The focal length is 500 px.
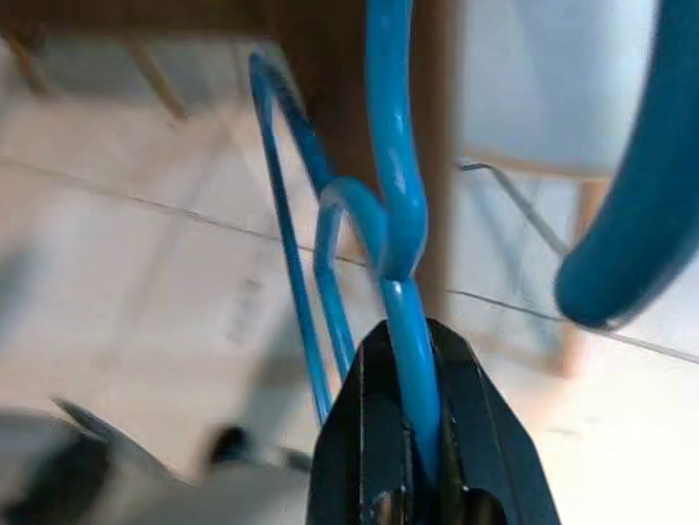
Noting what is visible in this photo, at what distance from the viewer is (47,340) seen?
0.87m

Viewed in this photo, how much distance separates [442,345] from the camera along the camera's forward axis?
84 mm

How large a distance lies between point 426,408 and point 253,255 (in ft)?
2.62

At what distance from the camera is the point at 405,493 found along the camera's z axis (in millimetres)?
65

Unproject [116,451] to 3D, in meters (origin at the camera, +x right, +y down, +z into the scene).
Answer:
(-0.182, 0.147, 0.395)

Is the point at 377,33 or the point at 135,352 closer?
the point at 377,33

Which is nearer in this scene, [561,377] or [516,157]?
[516,157]

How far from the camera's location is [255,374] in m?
0.78

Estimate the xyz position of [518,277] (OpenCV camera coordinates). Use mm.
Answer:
(251, 22, 745)

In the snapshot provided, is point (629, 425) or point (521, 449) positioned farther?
point (629, 425)

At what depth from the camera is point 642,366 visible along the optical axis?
0.66 m

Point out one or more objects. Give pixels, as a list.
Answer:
- blue hanger (390, 213)

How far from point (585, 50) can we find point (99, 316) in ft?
2.70

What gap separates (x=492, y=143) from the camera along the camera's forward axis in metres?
0.37

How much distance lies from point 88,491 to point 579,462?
557mm

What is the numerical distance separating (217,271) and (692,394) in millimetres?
720

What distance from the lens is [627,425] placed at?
2.086 feet

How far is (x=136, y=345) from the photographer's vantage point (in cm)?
83.6
